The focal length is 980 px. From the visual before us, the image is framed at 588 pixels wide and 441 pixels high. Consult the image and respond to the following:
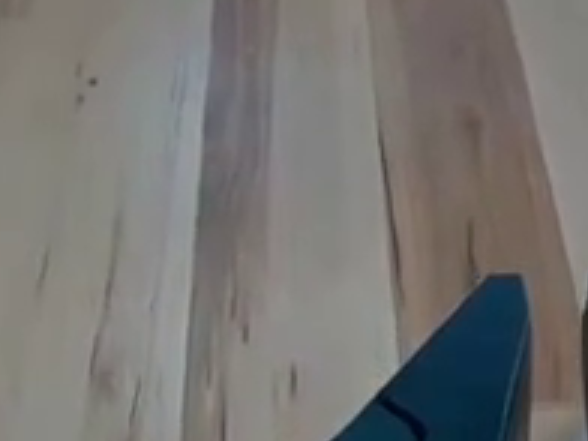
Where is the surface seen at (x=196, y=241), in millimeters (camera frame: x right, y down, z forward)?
(-21, 4, 230)

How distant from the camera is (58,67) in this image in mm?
263

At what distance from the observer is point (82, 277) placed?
223mm

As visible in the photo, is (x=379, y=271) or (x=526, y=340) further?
(x=379, y=271)

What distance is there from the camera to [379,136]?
254mm

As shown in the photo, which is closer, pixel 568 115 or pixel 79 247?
pixel 79 247

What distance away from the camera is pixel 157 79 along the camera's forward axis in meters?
0.263

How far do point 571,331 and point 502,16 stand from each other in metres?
0.113

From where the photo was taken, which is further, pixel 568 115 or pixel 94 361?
pixel 568 115

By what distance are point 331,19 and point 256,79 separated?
0.034 meters

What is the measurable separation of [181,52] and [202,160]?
4.0 centimetres

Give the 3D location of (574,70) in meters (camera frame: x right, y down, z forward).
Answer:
(0.082, -0.044, 0.275)

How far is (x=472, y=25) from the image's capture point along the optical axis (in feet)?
0.936

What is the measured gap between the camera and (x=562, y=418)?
204mm

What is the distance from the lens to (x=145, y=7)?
0.919ft

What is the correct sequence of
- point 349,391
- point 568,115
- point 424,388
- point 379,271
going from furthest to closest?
point 568,115, point 379,271, point 349,391, point 424,388

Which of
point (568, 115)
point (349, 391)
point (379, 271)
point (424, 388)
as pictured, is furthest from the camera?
point (568, 115)

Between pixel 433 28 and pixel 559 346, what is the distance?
0.110 meters

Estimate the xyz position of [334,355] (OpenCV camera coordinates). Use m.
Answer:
(0.009, 0.028, 0.212)

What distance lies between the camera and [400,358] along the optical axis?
0.698 ft

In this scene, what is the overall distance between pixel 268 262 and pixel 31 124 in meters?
0.070

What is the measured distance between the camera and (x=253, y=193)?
24.0 centimetres

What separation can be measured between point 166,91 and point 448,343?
18.5cm
